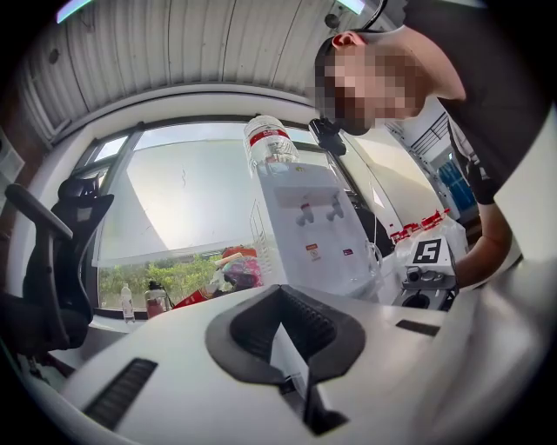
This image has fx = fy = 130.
Q1. Depth check: is the dispenser at (312, 234) in front of point (177, 125) from the camera's point of view? Answer yes or no.
A1. Yes

Q2. what is distance of point (186, 158) to the camera
A2. 100.5 centimeters

Q3. am i right that point (240, 262) is further from camera than point (390, 187)
Answer yes or no.
A3. No

Q4. what depth is point (355, 142) at
A4. 129.5 centimeters

Q5. Estimate the camera's range to point (384, 235).
A5. 94.2 centimeters

